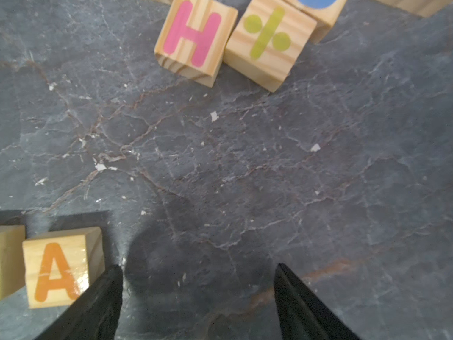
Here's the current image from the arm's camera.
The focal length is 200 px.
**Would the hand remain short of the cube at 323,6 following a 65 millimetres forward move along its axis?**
no

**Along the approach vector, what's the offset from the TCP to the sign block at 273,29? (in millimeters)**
43 millimetres

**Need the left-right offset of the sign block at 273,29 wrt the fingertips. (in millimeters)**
right by 33 millimetres

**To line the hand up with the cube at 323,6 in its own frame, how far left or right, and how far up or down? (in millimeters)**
right by 55 millimetres; up by 108 millimetres

